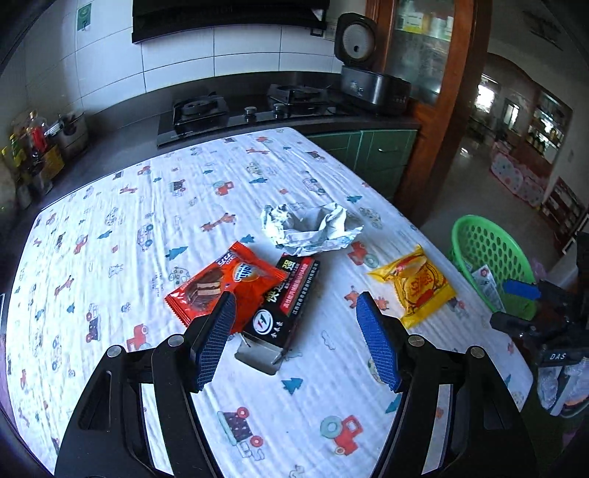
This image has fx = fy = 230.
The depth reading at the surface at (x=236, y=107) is 30 inches.
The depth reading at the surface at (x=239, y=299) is 8 inches.
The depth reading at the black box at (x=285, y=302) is 8 inches.
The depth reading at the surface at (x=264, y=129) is 24 inches.
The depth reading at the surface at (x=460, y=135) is 36 inches.
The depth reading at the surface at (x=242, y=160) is 17 inches.
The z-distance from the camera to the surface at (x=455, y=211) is 67 inches.
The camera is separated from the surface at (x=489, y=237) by 16 inches.
